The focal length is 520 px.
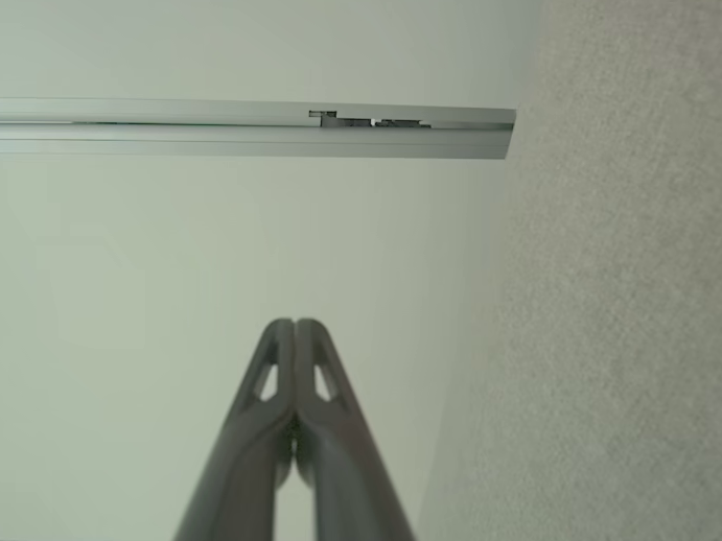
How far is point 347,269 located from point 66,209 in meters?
0.42

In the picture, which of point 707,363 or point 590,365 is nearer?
point 707,363

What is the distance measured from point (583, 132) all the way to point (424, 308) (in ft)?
1.91

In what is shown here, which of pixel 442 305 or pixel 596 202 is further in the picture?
pixel 442 305

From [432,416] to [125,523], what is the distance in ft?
2.45

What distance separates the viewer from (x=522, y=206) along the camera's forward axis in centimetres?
35.4

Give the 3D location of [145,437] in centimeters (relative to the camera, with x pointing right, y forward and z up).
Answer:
(-41.9, 94.4, -32.5)

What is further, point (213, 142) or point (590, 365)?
point (213, 142)

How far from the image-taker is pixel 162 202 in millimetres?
709

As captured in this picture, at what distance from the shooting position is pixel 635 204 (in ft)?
0.75

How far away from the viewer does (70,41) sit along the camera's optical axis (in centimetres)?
59.7

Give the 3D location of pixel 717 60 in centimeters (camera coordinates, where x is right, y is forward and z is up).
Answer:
(11.9, 18.8, 7.0)

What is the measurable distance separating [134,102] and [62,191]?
17.3 cm

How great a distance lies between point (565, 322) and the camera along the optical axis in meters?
0.28

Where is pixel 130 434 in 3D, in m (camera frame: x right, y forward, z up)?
(-0.448, 0.937, -0.320)

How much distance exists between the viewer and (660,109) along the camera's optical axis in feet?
0.71

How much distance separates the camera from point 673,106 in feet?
0.69

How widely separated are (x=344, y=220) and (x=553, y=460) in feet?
1.69

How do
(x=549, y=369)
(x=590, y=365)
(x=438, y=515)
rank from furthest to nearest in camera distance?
(x=438, y=515)
(x=549, y=369)
(x=590, y=365)

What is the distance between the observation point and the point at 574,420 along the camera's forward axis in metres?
0.27

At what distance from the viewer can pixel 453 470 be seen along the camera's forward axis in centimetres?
47.3

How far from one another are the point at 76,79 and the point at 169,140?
0.433ft

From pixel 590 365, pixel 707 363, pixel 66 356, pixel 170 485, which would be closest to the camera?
pixel 707 363
